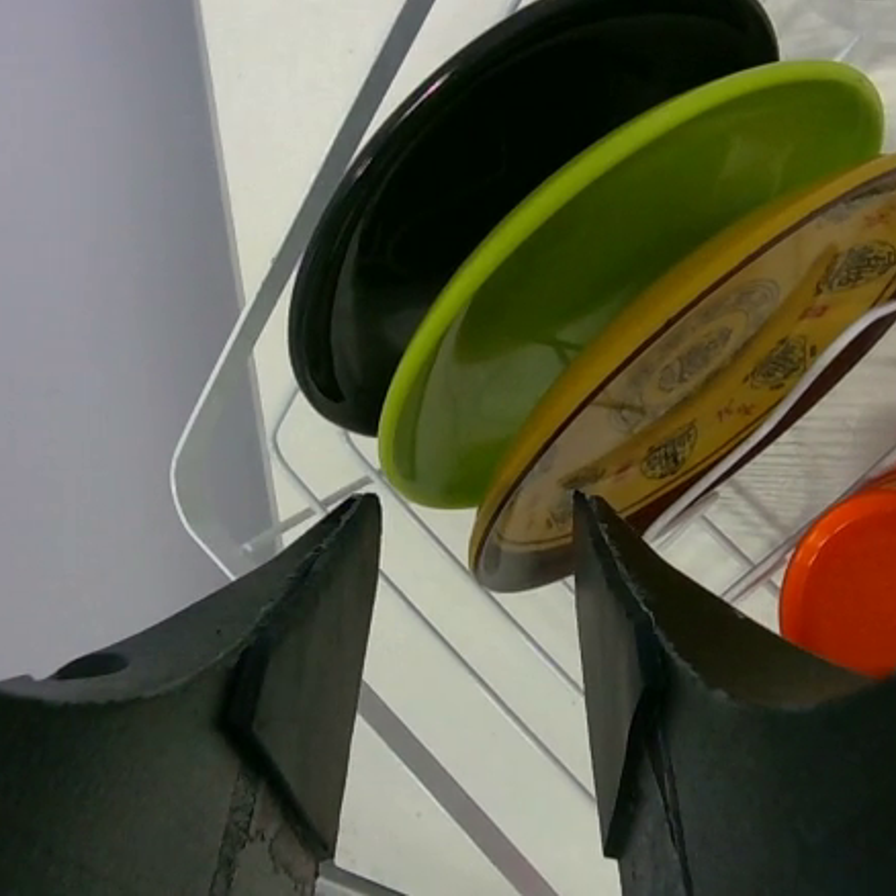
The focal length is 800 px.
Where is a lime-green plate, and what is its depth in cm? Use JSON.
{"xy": [712, 154], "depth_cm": 16.2}
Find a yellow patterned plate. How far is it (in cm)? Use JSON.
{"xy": [680, 379], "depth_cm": 20.9}
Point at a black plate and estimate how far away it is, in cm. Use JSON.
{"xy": [620, 41], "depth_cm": 16.3}
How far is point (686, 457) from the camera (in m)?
0.251
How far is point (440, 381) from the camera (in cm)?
17.7
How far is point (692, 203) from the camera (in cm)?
17.0
